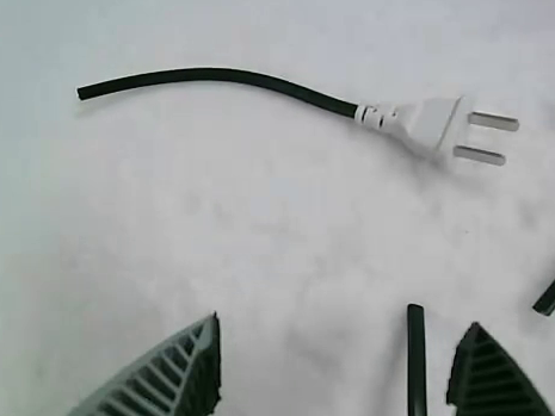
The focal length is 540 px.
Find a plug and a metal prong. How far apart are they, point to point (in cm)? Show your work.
Plug: pixel (432, 126), depth ≈ 18.2 cm
Metal prong: pixel (463, 151), depth ≈ 18.0 cm
Gap in the image plane ≈ 1.3 cm
Depth gap = 18.2 - 18.0 = 0.2 cm
Straight-line distance = sqrt(gap in the image plane^2 + depth gap^2) = sqrt(1.3^2 + 0.2^2) = 1.3 cm
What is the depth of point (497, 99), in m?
0.19
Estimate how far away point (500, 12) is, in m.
0.20
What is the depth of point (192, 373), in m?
0.11
